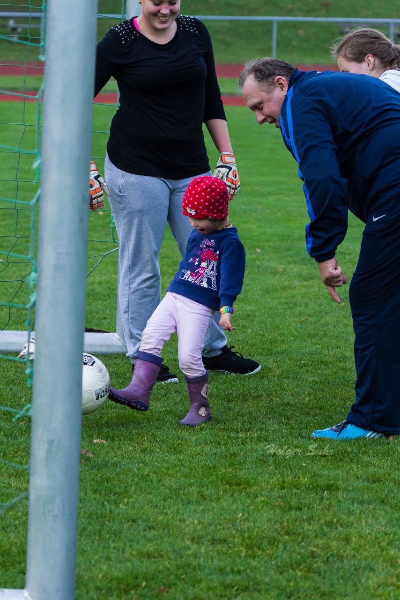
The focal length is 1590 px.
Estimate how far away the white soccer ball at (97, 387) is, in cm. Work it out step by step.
Endpoints: (89, 353), (87, 414)
True size ≈ 29.8 cm
Apparent size = √((89 − 87)² + (414 − 353)²) = 61 px
Depth = focal length × true size ÷ apparent size = 1590 × 29.8 ÷ 61 = 776.8 cm
